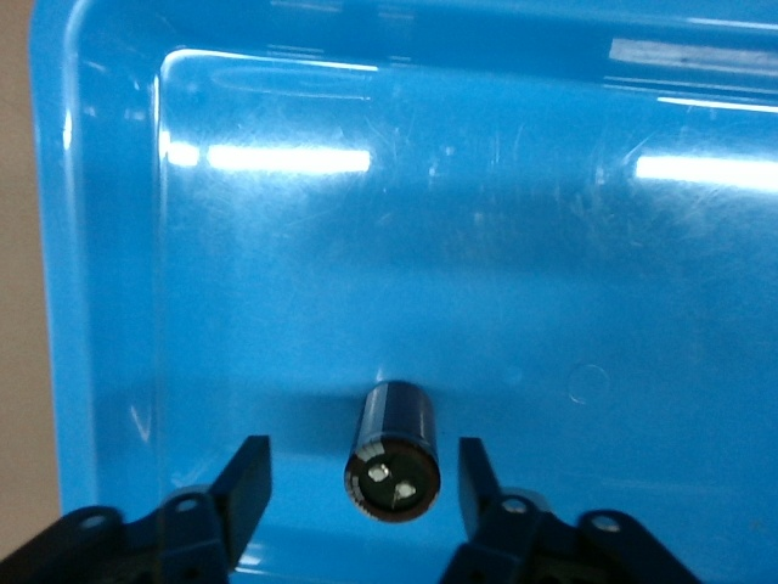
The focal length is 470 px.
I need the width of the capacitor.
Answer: Roughly 1.1 inches
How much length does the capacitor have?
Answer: Roughly 2.0 inches
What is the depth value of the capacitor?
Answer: Roughly 5.7 inches
